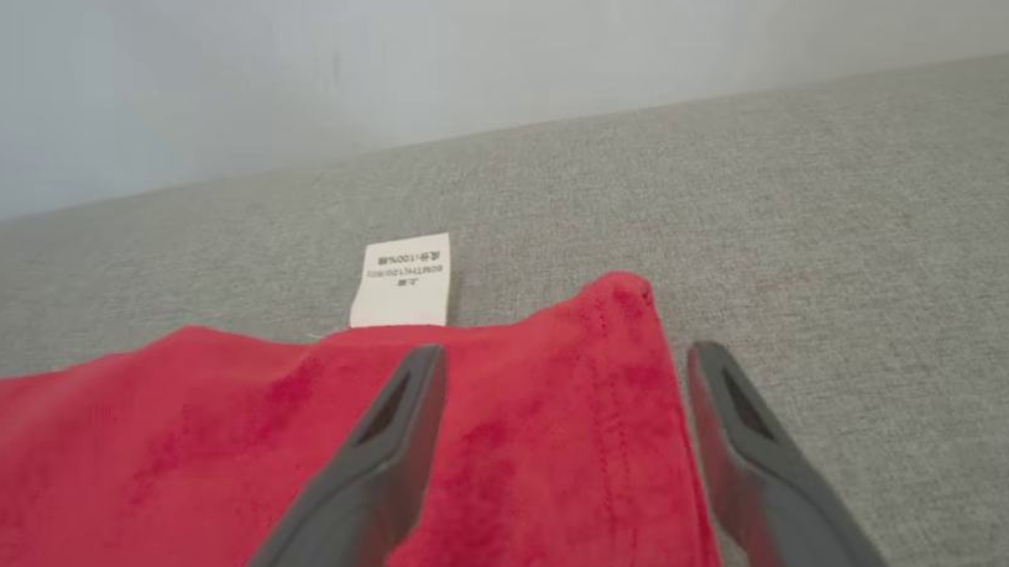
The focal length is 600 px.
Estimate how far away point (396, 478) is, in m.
0.085
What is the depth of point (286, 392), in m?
0.156
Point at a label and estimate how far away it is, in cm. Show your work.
Pixel: (403, 279)
Endpoints: (360, 281), (450, 278)
Span in the image = √((450 - 360)² + (281 - 278)²) = 90 px
Physical span ≈ 2.8 cm
Depth = focal length · physical span / span in the image = 600 · 2.8 / 90 = 18.7 cm
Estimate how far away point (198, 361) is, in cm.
16.3
